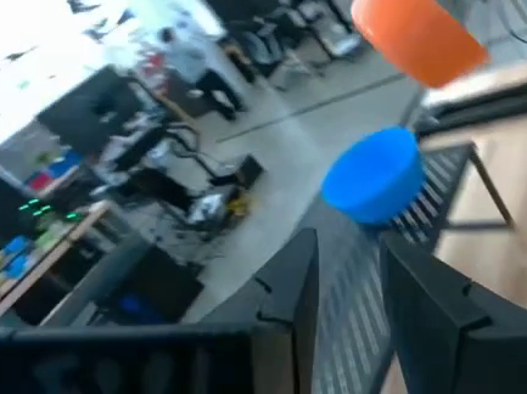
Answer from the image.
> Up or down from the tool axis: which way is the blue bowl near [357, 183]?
To aim directly at the blue bowl near [357, 183], the end effector must shift, in its own frame, down.
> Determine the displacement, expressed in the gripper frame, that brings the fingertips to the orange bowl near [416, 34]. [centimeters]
Move 5.5 centimetres to the right, 5.6 centimetres up and 17.8 centimetres forward.
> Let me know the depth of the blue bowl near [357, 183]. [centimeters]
Roughly 46.8 centimetres from the viewpoint.
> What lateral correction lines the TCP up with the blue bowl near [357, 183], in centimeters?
3.6 centimetres to the right to line up with the blue bowl near [357, 183].
